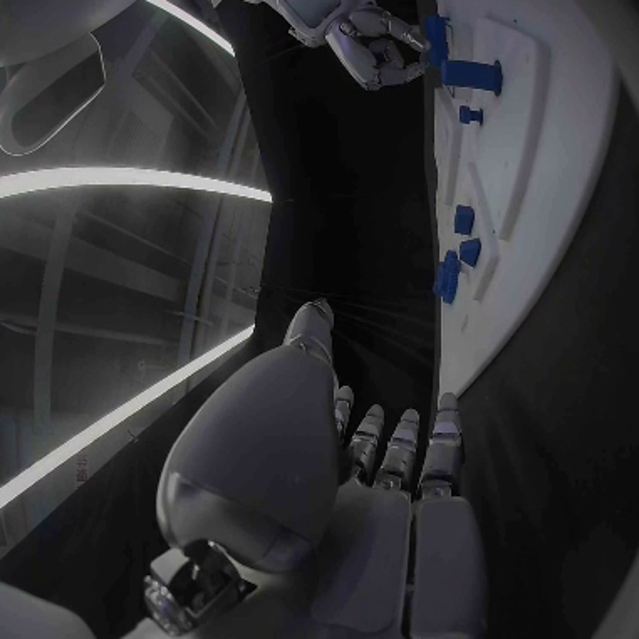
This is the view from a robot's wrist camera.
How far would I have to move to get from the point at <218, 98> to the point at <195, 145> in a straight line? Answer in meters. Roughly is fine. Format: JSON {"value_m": 0.7}
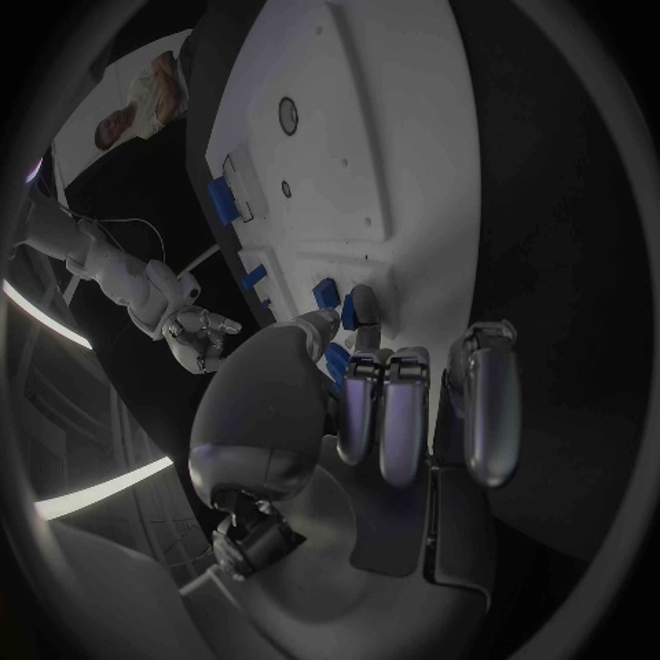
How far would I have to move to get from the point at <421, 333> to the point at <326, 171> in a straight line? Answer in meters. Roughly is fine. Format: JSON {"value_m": 0.1}
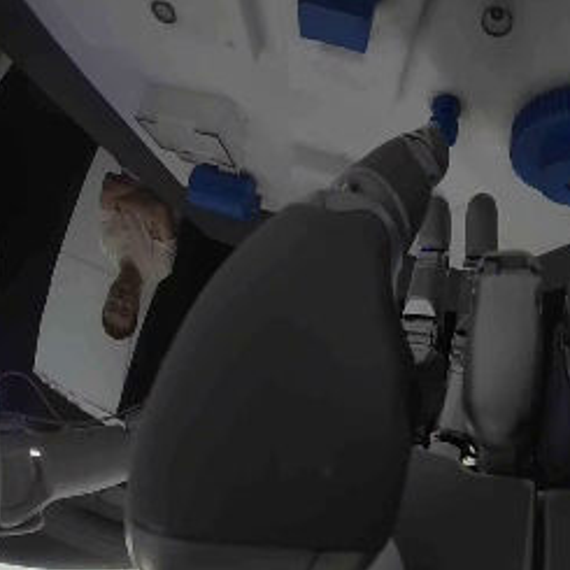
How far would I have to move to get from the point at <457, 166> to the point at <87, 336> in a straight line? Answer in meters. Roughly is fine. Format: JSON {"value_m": 1.7}
